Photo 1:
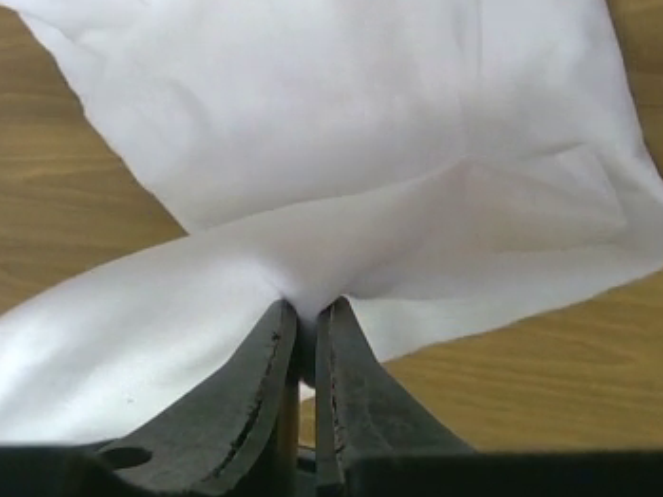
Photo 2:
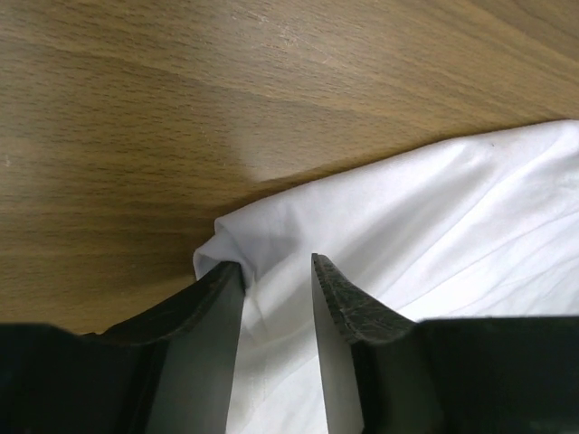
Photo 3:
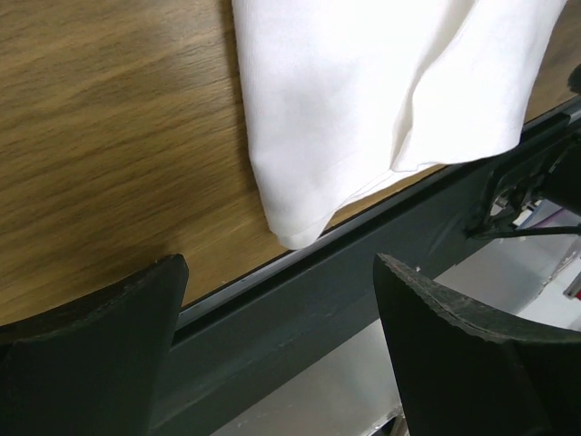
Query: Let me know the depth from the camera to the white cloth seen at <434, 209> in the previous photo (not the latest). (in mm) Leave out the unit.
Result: 183
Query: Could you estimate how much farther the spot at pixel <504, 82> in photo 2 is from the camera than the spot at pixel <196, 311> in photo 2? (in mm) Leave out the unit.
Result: 85
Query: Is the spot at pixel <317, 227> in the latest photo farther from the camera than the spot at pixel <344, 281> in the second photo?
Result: Yes
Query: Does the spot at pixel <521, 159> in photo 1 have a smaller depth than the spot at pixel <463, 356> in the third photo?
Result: No
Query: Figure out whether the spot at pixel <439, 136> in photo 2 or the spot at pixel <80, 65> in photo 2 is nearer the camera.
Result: spot at pixel <80, 65> in photo 2
